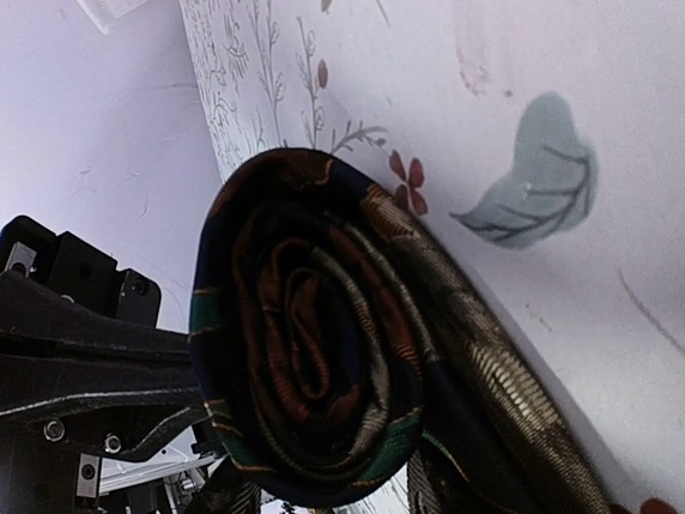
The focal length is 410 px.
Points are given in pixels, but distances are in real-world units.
Determine the distance from the spot at pixel <6, 249> to the spot at pixel <96, 265>. A rough figure will do.
Around 4 cm
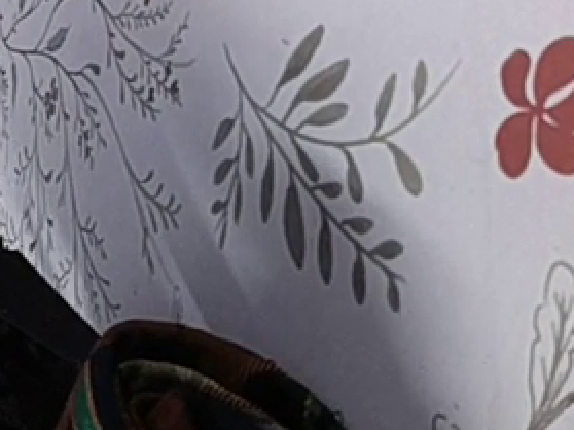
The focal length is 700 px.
Determine the distance from the spot at pixel <177, 266> to the spot at pixel <342, 237>. A rough figure will do.
Around 6 cm
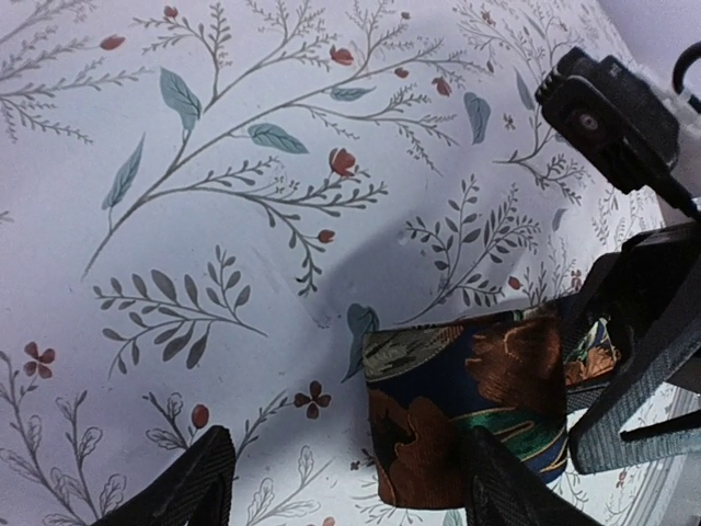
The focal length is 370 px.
Determine the distance from the spot at pixel <564, 340> to the spot at pixel <584, 36>. A rough figure will do.
Around 35 cm
